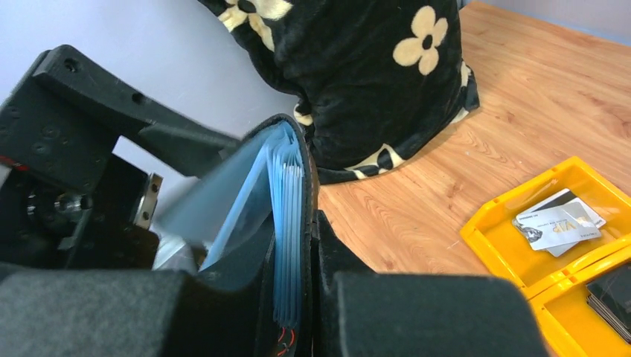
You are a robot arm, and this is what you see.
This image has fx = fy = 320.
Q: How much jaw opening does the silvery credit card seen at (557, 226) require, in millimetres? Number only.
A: 53
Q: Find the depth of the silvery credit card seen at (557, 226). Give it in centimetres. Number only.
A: 44.4
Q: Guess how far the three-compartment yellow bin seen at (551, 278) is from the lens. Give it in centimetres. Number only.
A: 37.1
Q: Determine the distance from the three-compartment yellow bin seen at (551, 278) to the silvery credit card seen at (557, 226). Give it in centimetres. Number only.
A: 10.9
